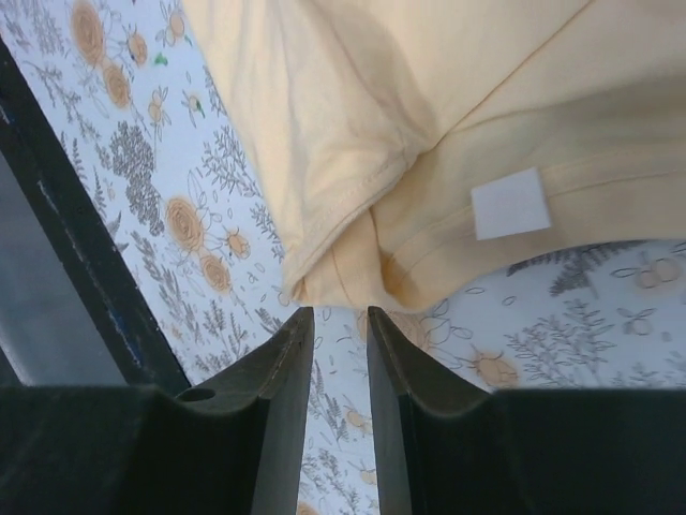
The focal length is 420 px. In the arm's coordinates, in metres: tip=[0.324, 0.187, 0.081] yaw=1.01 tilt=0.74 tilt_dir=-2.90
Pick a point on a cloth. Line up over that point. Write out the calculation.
Cloth: pixel (372, 109)
Where the gripper would land: (411, 263)
Gap right in the image ≈ -0.012 m
Gap up in the image ≈ 0.067 m
Image right, in the arm's axes = (cos(yaw), sin(yaw)) = (cos(1.01), sin(1.01)) = (0.532, 0.847)
Image up, in the arm's axes = (-sin(yaw), cos(yaw)) = (-0.847, 0.532)
Move = gap right × image right + gap up × image up = -0.012 × (0.532, 0.847) + 0.067 × (-0.847, 0.532) = (-0.063, 0.025) m
New position = tip + move = (0.324, 0.187) + (-0.063, 0.025) = (0.261, 0.212) m
Length of the move = √((-0.063)² + 0.025²) = 0.068 m
Lined up already (within 0.02 m)? 0.068 ≥ 0.02, so no
